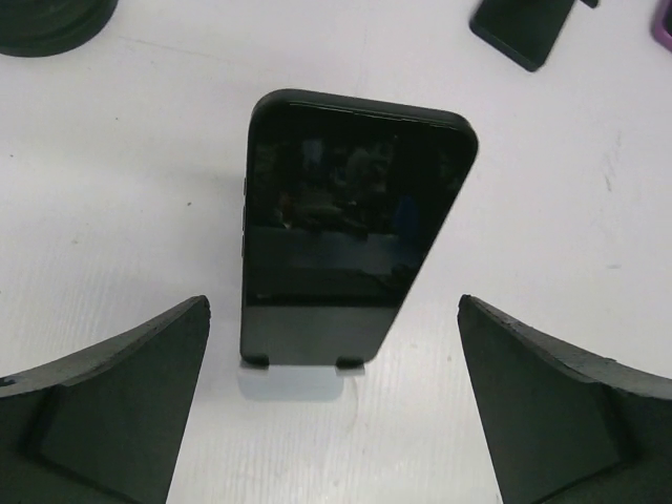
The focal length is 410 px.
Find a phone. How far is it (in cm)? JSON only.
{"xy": [353, 179], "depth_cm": 13.2}
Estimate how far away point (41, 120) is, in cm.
25.7
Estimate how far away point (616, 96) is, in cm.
35.0
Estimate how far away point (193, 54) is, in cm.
28.1
